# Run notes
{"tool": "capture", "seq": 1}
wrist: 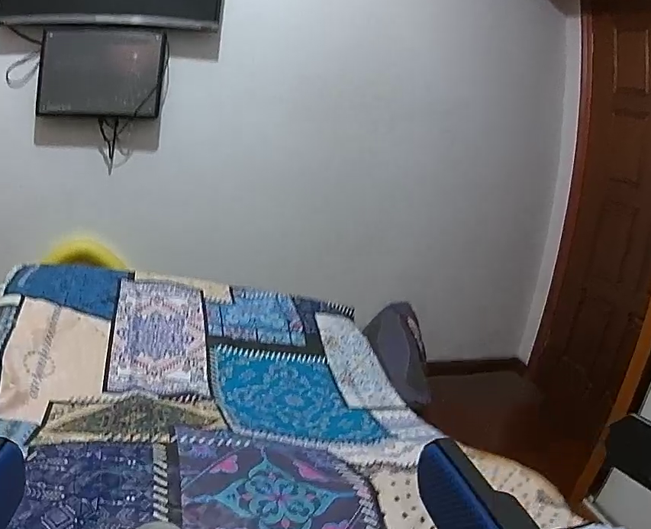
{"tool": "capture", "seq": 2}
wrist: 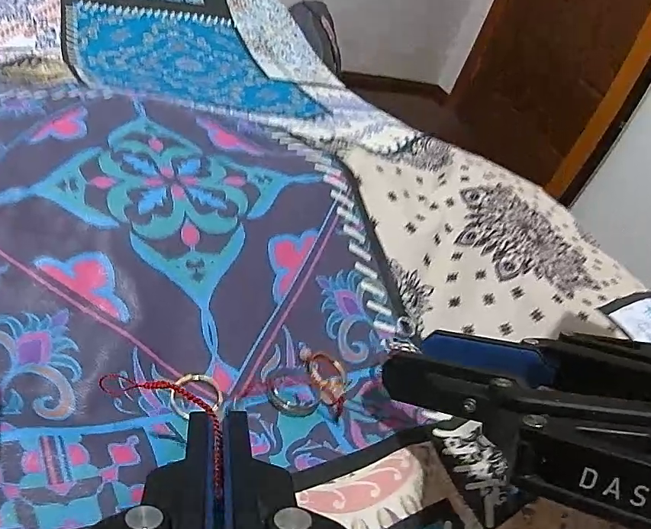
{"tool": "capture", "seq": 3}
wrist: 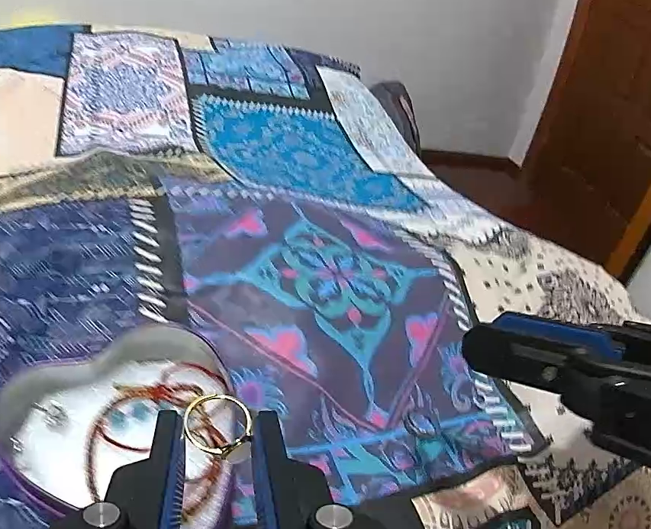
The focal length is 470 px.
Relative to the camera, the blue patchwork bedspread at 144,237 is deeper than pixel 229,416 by 0.08 m.
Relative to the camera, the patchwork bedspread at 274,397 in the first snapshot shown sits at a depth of 0.73 m.
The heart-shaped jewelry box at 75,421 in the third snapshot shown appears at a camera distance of 0.16 m.
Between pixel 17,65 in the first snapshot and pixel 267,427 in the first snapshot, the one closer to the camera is pixel 267,427 in the first snapshot.
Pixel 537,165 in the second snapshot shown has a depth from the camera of 1.76 m.
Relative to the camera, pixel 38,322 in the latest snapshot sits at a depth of 0.20 m.
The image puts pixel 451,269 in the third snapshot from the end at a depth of 2.01 m.
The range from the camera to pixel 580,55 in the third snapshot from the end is 1.94 m.
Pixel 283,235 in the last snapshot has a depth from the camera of 0.30 m.
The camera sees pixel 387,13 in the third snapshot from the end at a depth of 1.61 m.
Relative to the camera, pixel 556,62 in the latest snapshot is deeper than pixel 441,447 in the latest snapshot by 1.61 m.
